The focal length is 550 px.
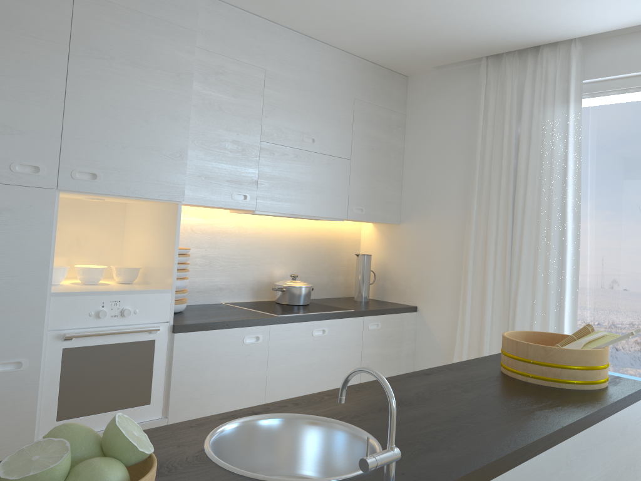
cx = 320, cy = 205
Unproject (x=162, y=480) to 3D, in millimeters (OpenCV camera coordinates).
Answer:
(-297, 516, 1043)

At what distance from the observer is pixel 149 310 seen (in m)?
2.61

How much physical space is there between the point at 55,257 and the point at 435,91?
2.79 m

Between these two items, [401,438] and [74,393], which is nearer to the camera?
[401,438]

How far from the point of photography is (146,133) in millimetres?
2578

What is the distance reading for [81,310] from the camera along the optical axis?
2393mm

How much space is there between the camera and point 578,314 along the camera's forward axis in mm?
3364

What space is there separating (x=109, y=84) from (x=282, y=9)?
1.17 m

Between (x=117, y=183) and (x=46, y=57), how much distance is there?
23.2 inches

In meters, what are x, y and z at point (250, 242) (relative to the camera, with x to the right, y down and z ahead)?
(-0.47, 0.25, 3.74)

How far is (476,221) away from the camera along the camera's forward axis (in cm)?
374

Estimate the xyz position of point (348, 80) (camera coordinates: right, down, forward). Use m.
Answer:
(0.19, -0.87, 3.84)

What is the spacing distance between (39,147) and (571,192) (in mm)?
2856

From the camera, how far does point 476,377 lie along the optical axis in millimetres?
1999

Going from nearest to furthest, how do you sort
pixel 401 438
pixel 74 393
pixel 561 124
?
pixel 401 438 < pixel 74 393 < pixel 561 124

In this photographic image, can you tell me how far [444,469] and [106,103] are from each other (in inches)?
79.6

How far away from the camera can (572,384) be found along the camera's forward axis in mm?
1922

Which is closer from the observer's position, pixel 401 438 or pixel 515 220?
pixel 401 438

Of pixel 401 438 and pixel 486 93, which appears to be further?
pixel 486 93

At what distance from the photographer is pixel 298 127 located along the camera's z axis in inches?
138

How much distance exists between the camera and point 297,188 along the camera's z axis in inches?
138

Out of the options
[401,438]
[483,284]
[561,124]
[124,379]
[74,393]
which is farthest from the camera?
[483,284]

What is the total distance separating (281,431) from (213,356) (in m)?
1.49
